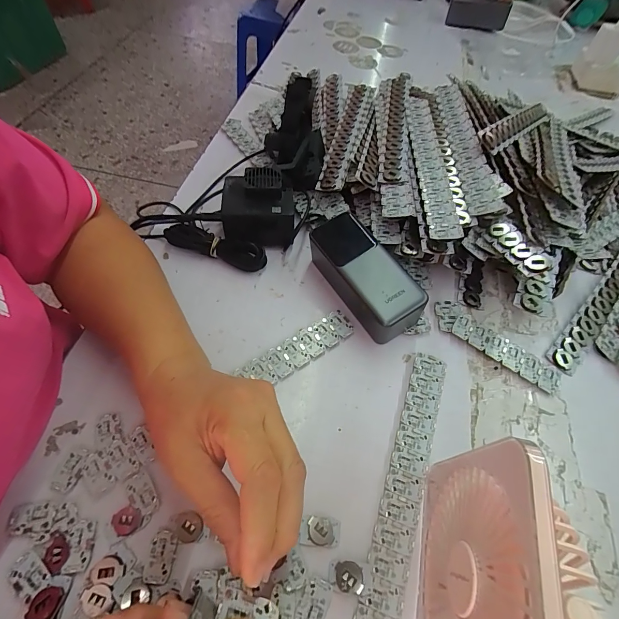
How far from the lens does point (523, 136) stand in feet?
1.35

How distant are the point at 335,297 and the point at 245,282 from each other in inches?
3.90

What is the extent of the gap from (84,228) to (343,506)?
313 mm

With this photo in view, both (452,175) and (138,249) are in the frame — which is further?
(452,175)

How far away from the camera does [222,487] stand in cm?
18.8

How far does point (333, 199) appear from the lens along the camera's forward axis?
0.41 metres

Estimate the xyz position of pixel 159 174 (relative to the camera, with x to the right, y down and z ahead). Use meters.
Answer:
(-0.699, -0.629, 1.590)

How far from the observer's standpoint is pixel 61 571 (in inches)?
8.96

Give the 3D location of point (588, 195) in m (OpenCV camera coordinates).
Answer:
(0.381, -0.155, 0.465)

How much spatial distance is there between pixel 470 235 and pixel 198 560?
368mm

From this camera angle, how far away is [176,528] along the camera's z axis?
0.25m

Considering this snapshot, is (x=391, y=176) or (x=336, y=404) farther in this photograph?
(x=391, y=176)

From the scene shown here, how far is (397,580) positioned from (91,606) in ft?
0.66

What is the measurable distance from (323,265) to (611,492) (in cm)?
32.2

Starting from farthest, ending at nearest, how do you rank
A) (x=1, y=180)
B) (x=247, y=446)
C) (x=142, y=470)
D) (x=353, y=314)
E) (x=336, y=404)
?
(x=353, y=314)
(x=336, y=404)
(x=142, y=470)
(x=1, y=180)
(x=247, y=446)

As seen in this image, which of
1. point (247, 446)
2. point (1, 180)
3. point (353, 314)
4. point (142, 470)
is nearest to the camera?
point (247, 446)

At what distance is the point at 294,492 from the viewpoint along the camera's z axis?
0.18 meters

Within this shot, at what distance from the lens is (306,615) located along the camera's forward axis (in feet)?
0.74

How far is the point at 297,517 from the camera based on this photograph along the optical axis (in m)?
0.18

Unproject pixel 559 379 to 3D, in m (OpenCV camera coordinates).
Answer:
(0.240, 0.067, 0.327)

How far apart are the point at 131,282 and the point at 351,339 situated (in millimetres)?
201

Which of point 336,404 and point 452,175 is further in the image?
point 452,175

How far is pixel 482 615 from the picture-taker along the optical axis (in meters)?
0.18
